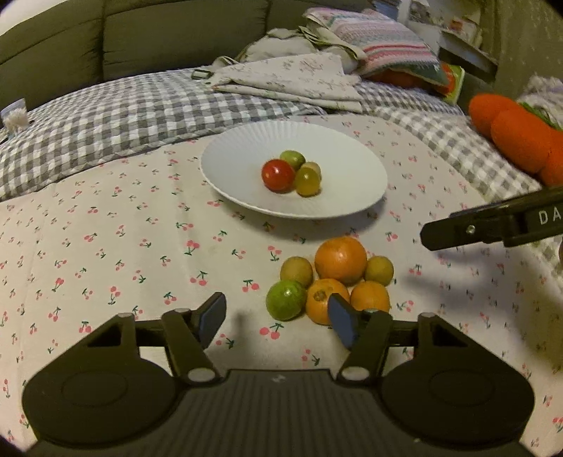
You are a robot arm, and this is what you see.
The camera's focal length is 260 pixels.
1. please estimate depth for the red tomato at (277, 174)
Roughly 0.280 meters
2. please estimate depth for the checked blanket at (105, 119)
Roughly 0.333 meters
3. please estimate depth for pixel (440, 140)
Roughly 0.376 meters
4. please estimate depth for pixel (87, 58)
Roughly 0.538 meters
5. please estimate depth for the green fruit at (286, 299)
Roughly 0.178 meters
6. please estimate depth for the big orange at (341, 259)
Roughly 0.198 meters
